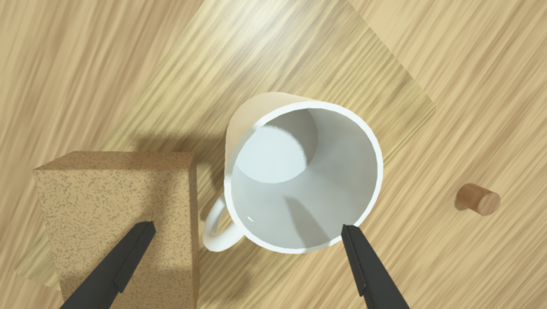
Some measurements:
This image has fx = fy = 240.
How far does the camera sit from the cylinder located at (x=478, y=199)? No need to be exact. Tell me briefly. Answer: Depth: 24 centimetres.
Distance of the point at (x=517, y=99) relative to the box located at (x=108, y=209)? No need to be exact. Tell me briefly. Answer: Straight line: 37 centimetres.
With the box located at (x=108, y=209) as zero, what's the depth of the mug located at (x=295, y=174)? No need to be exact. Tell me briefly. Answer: Around 6 centimetres deeper.
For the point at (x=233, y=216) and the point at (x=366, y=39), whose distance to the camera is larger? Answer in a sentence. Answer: My answer is the point at (x=366, y=39).
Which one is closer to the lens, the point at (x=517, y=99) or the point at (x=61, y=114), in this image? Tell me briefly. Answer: The point at (x=61, y=114), by the look of it.
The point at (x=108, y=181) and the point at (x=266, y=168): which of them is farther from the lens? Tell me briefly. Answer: Farther: the point at (x=266, y=168)
